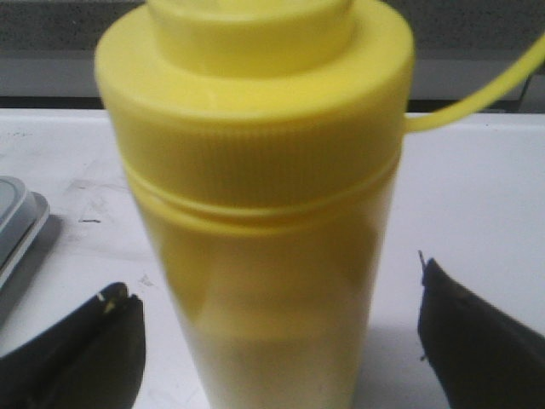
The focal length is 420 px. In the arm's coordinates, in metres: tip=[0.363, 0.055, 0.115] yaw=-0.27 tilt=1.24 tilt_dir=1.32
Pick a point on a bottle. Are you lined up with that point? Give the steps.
Bottle: at (265, 204)
Spot straight below the gripper: (280, 309)
Offset right in the picture ≈ -0.001 m
Offset up in the picture ≈ -0.012 m (as if seen from straight overhead; perspective puts the point's pixel above the landing spot)
Picture right, in the arm's axes = (cos(yaw), sin(yaw)) = (cos(-0.27), sin(-0.27)) = (0.964, -0.267)
Picture up, in the arm's axes = (-sin(yaw), cos(yaw)) = (0.267, 0.964)
Move = offset right × picture right + offset up × picture up = -0.001 × (0.964, -0.267) + (-0.012) × (0.267, 0.964) = (-0.004, -0.011) m
Target = tip + move = (0.363, 0.055) + (-0.004, -0.011) = (0.359, 0.044) m
Length of the move = √((-0.004)² + (-0.011)²) = 0.012 m
Lined up (within 0.02 m)? 0.012 < 0.02, so yes
